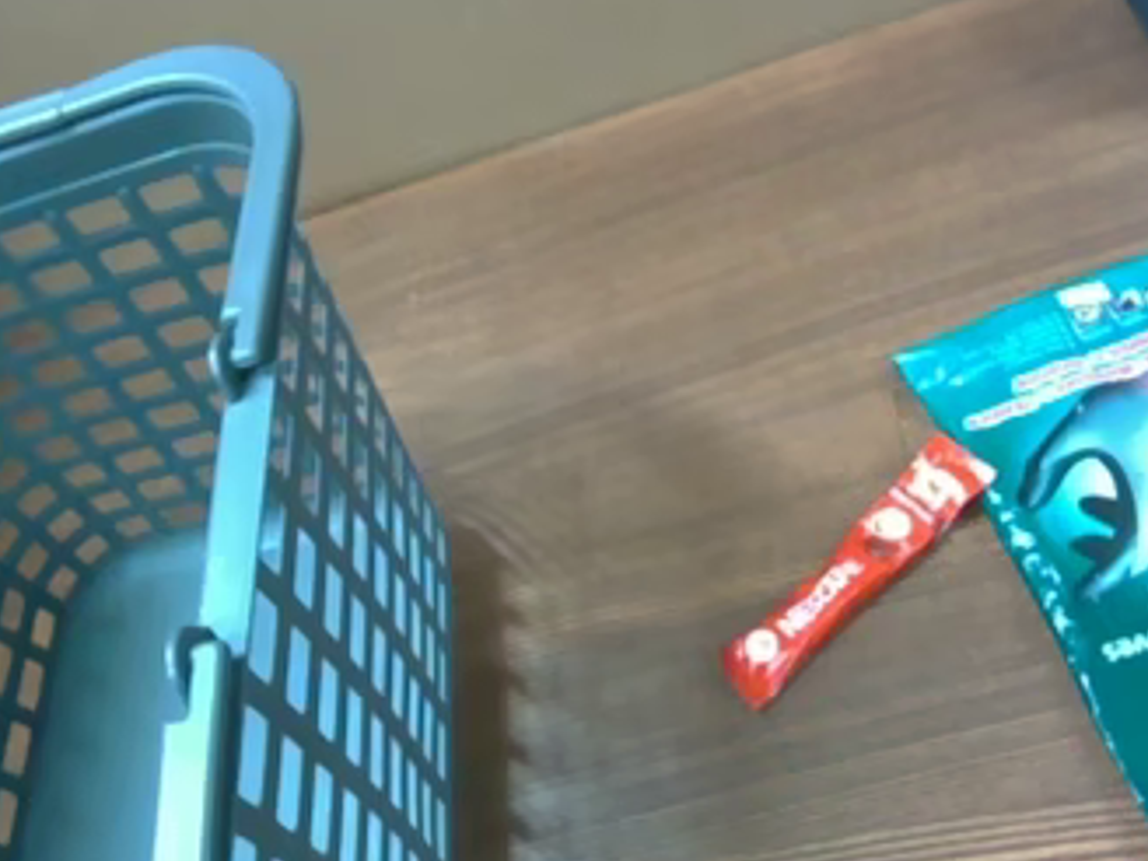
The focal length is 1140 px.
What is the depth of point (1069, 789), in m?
0.454
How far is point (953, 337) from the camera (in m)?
0.567
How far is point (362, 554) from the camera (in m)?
0.426
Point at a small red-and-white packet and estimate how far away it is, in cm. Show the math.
Position in the image: (946, 477)
Edges: (739, 688), (967, 456)
Apparent size = sqrt((967 - 739)**2 + (688 - 456)**2) = 325 px
True size ~ 15.2 cm
Distance = focal length * true size / apparent size = 1140 * 15.2 / 325 = 53.3 cm
